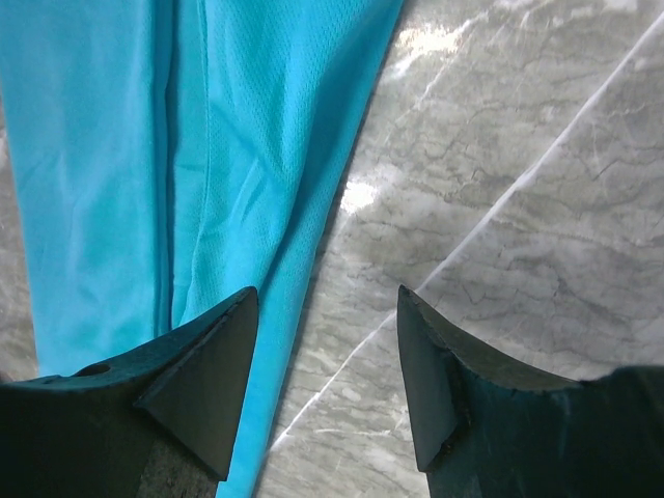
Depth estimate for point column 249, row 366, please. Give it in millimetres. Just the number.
137

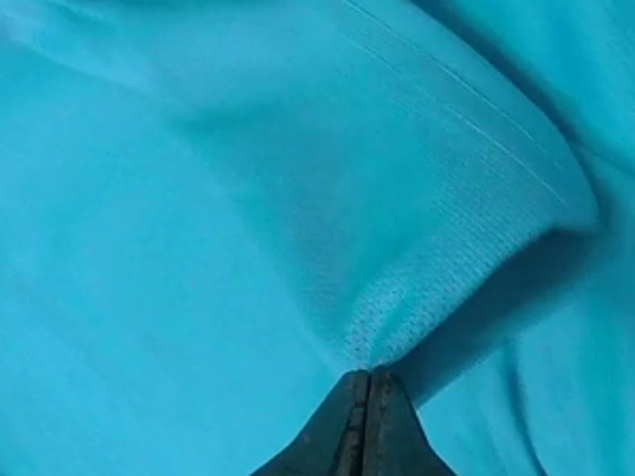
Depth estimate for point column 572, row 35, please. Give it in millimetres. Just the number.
181

